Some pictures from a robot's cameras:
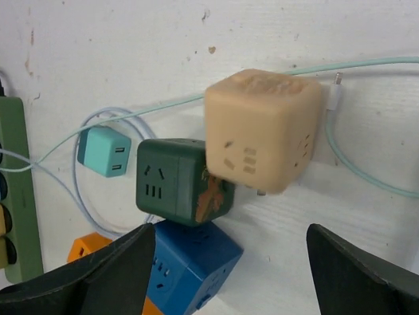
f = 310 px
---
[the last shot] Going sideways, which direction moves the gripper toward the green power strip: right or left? left
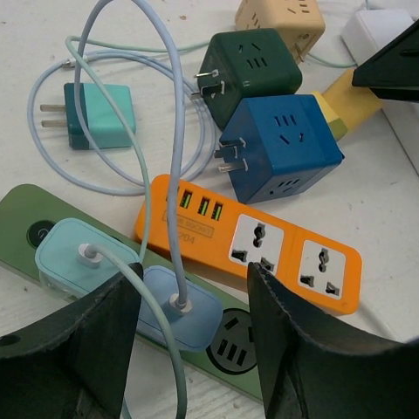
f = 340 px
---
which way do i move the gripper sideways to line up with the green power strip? left
